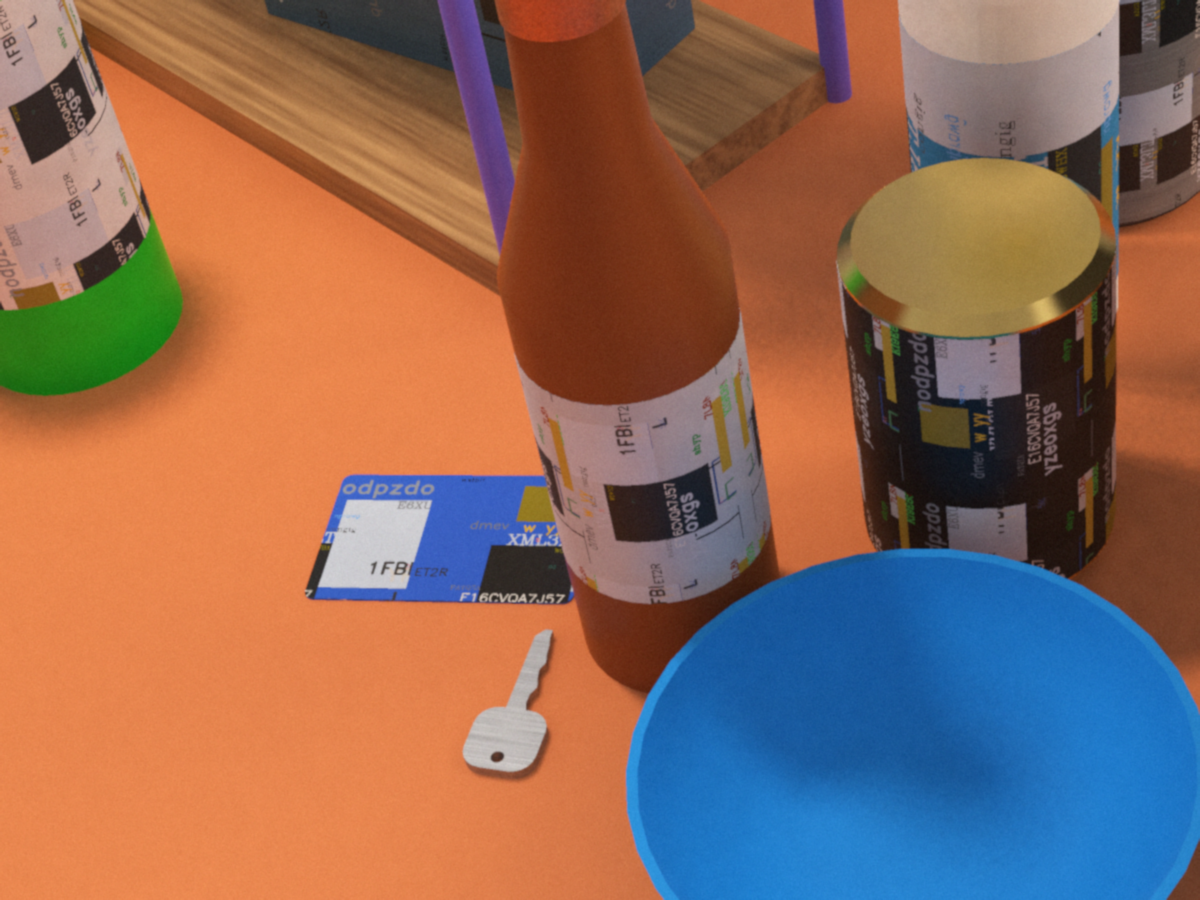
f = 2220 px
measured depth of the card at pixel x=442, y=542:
69.7 cm
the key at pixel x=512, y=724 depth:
63.6 cm
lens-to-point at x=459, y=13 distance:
68.1 cm
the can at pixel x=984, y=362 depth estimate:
57.6 cm
